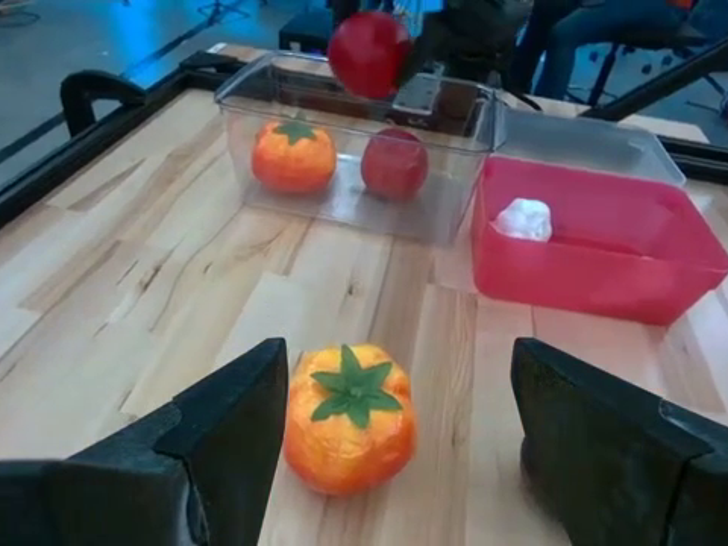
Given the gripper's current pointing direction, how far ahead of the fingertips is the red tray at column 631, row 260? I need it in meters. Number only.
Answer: 0.241
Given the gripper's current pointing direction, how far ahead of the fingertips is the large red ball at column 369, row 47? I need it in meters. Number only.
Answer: 0.315
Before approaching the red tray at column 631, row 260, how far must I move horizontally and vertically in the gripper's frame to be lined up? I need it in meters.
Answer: right 0.189, then down 0.053
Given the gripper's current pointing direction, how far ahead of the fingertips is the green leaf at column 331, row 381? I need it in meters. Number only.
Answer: 0.122
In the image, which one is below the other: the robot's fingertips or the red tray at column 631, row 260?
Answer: the robot's fingertips
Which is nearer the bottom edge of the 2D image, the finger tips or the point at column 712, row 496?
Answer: the point at column 712, row 496
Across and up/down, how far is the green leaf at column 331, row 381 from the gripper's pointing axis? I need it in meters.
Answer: left 0.023, then down 0.080
